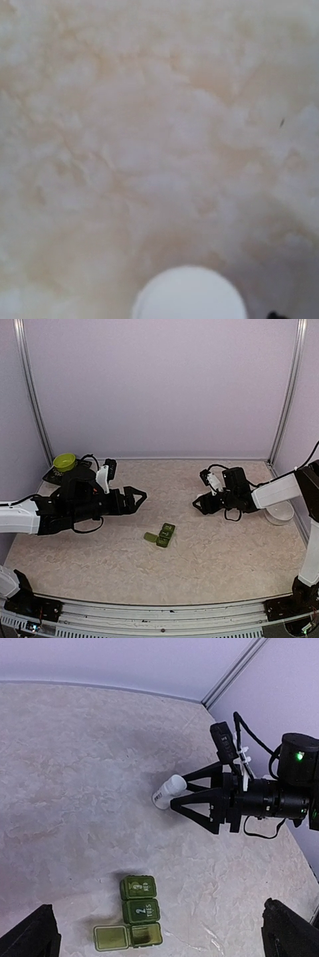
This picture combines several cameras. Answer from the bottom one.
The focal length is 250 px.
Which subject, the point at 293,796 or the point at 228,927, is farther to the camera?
the point at 228,927

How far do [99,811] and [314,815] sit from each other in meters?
0.300

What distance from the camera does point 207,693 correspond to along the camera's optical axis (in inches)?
31.17

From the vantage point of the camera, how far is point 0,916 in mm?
199

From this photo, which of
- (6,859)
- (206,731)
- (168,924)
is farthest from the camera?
(206,731)

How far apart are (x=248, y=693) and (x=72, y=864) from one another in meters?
0.734

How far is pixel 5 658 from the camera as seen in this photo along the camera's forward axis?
1.132 ft

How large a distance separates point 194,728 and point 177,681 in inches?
6.59

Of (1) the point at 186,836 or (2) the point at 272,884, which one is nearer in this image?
(1) the point at 186,836

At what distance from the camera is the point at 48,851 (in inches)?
10.66

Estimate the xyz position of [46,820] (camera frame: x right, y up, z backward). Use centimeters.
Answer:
(-14.4, -2.9, -29.1)

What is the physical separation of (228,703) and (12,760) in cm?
71.4

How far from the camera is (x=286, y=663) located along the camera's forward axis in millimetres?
603

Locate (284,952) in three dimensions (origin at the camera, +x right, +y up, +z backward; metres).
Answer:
(0.049, -0.061, -0.075)

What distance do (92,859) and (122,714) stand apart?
1.085 feet

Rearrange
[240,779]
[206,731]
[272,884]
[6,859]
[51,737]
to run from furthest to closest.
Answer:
[206,731], [272,884], [51,737], [240,779], [6,859]

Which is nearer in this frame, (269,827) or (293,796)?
(293,796)

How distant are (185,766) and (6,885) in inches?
15.84

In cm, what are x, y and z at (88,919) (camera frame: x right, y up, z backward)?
(-8.1, -14.0, -24.9)

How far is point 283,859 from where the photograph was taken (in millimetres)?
522

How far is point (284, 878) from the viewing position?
1.579 feet

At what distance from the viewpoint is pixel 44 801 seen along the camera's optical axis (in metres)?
0.303

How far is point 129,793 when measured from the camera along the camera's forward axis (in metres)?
0.390
